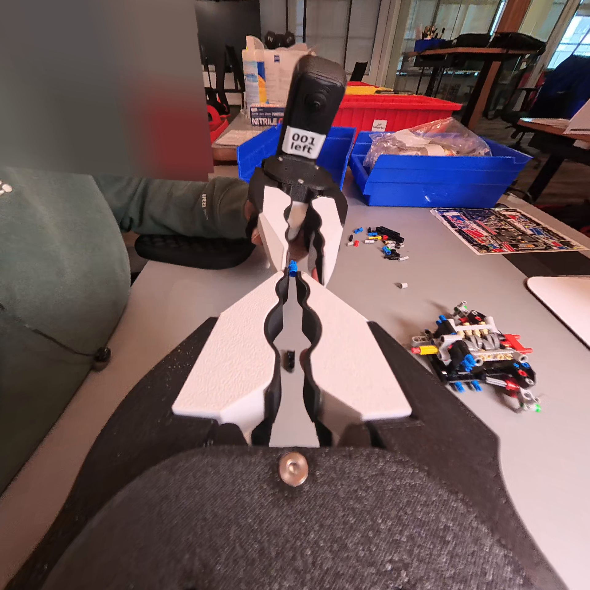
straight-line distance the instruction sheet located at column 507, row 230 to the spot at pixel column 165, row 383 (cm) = 60.3
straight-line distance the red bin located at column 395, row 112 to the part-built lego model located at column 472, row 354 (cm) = 76.2
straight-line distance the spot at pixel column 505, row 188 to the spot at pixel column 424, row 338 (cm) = 45.0
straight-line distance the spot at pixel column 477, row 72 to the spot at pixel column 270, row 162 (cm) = 641.8
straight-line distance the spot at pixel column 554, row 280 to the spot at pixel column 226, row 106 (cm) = 446.8
